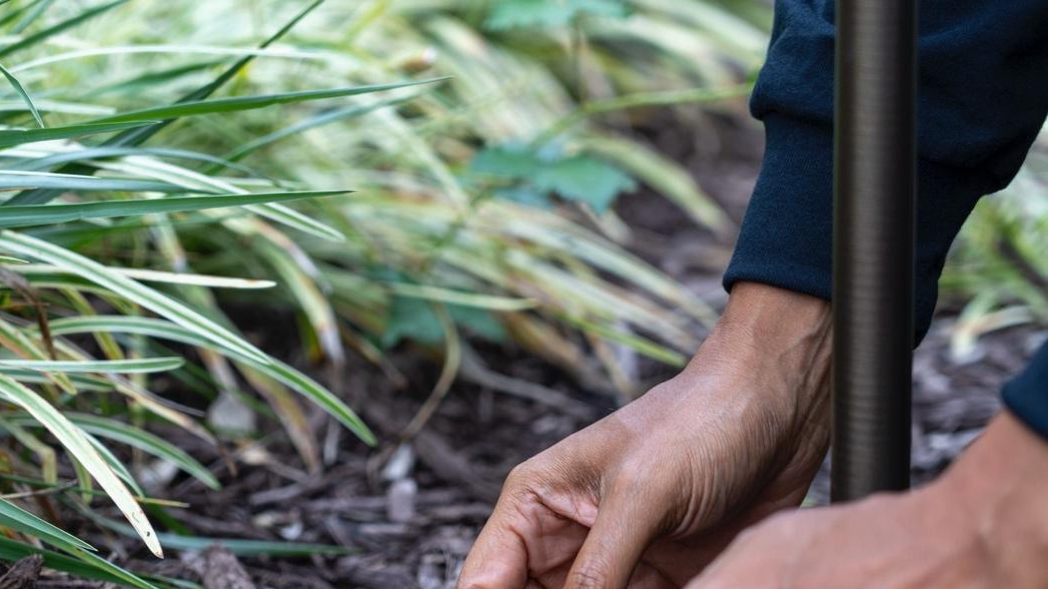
(1) Would the sleeve cuff at [809, 218] make it through a 10 centimetres-wide passage?
A: No
B: Yes
Solution: B: Yes
(2) Range to the sleeve cuff at [809, 218]?
A: 103.1 centimetres
B: 30.0 centimetres
C: 45.2 centimetres
D: 68.3 centimetres
Solution: D: 68.3 centimetres
